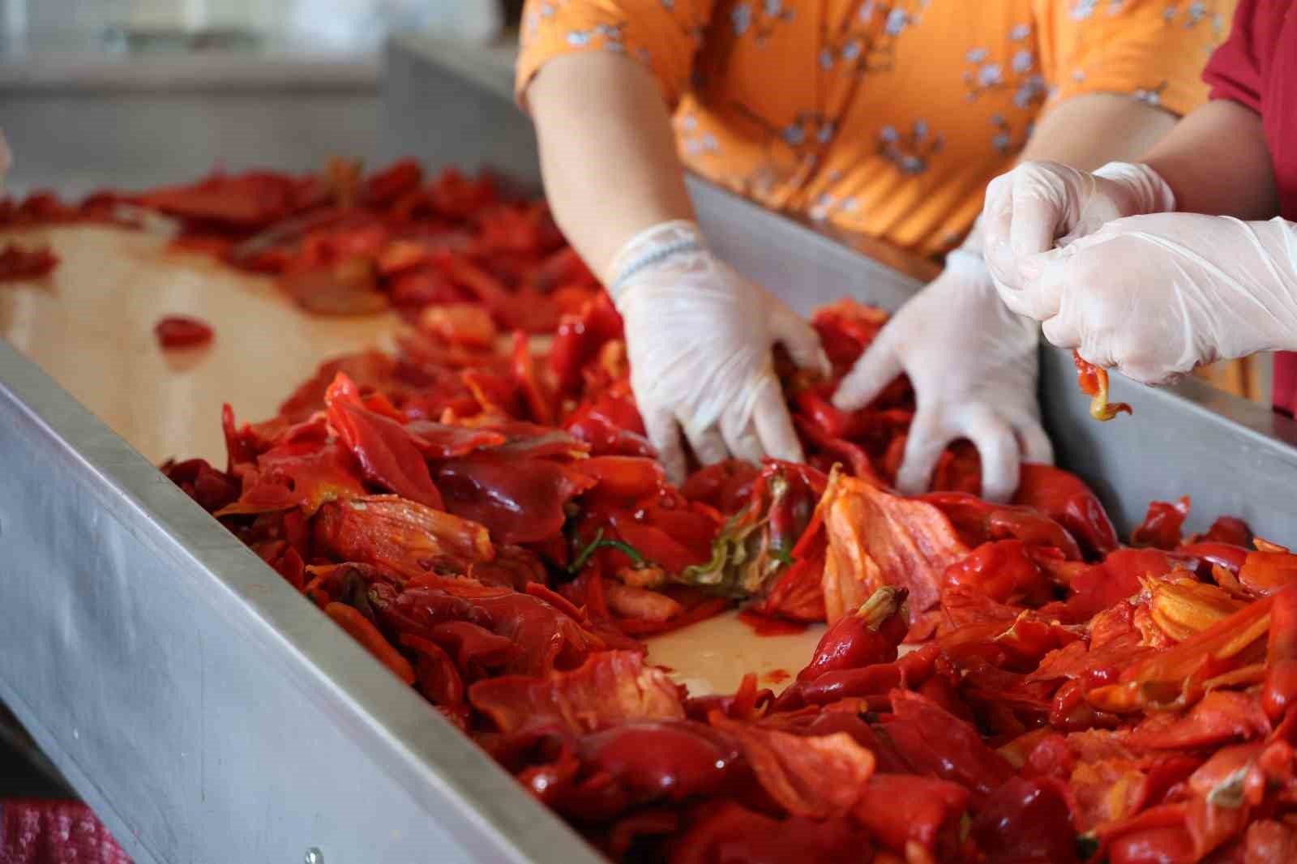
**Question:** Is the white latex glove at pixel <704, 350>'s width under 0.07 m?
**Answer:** No.

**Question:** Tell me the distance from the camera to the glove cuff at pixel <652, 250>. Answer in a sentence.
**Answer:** Measured from the camera, the glove cuff at pixel <652, 250> is 1.46 m away.

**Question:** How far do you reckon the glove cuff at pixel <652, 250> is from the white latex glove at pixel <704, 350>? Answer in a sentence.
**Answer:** The distance separating the glove cuff at pixel <652, 250> and the white latex glove at pixel <704, 350> is roughly 0.09 m.

